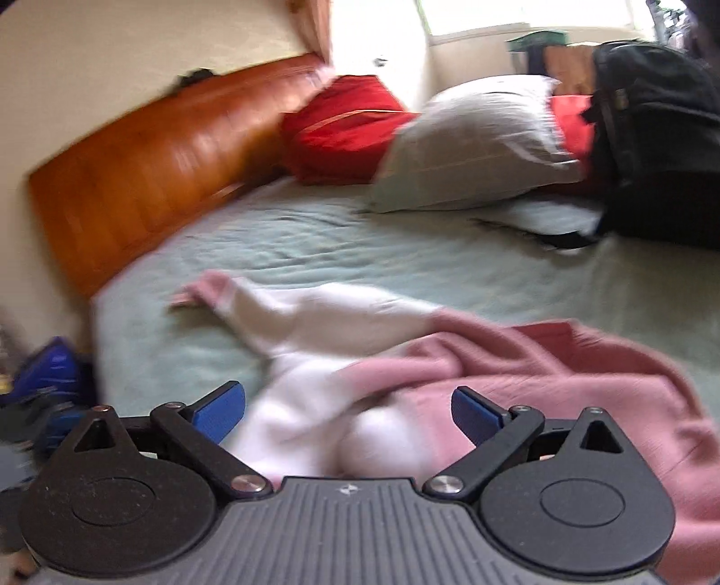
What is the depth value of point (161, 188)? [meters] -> 1.058 meters
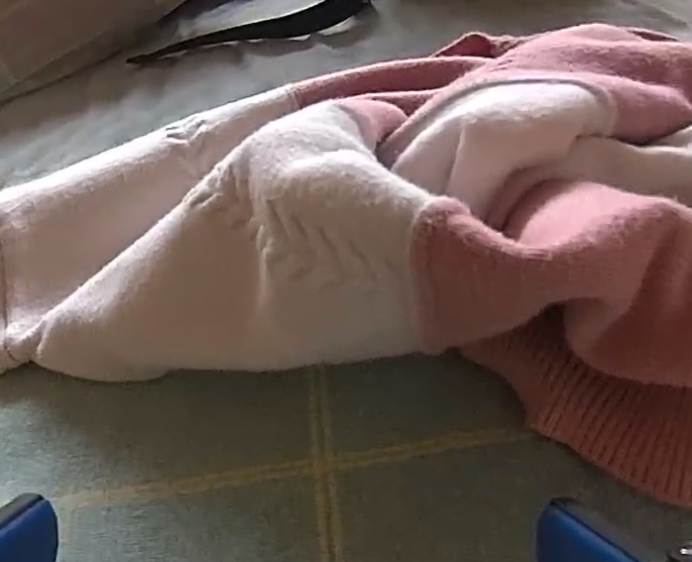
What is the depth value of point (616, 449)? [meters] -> 0.211 meters
